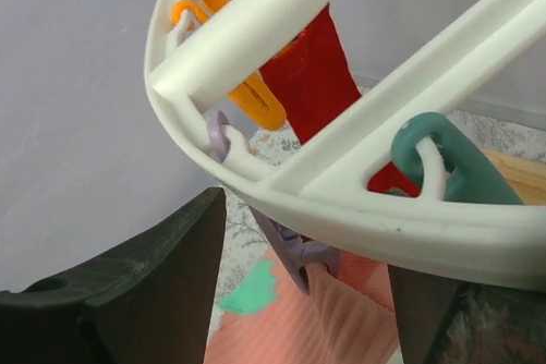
how much to nudge the hand left or right for the teal clip Right 3.4 cm.
